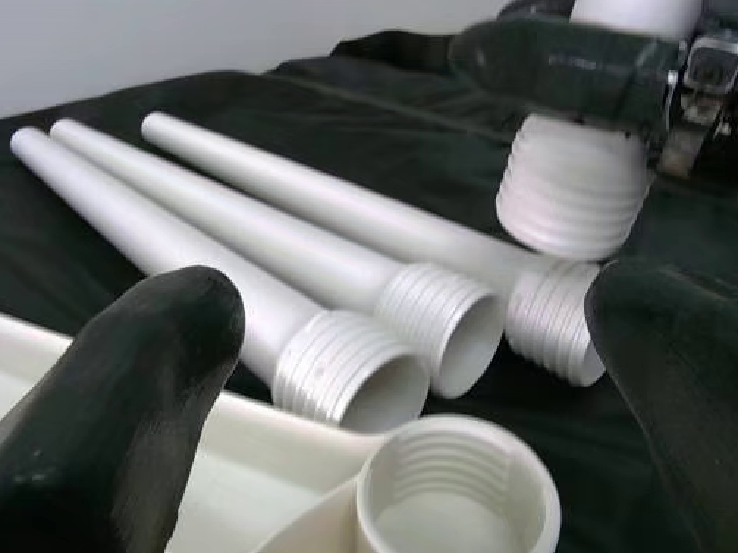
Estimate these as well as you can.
**What's the z-distance of the threaded corner socket at (459, 509) from the camera? (Unit: metres)**
Around 0.185 m.

**Order the spot at pixel (521, 217) and the spot at pixel (346, 68) by distance to the camera: which is closest?**
It looks like the spot at pixel (521, 217) is nearer.

**Which is closer to where the photo was taken from, the spot at pixel (457, 449) or the spot at pixel (144, 426)?**
The spot at pixel (144, 426) is closest.

**I want to know how far the spot at pixel (99, 200) is from the camera. (Unit: metres)**
Estimated at 0.330 m.

**Distance of the spot at pixel (311, 543) relative to the threaded corner socket at (459, 509)? (Unit: metres)**
My estimate is 0.047 m.

**Guess how far the spot at pixel (734, 490) is from the lens. (Unit: metres)**
Its depth is about 0.069 m.

**Please give distance of the spot at pixel (521, 217) from the spot at pixel (99, 200). (Unit: metres)**
Straight line: 0.238 m.

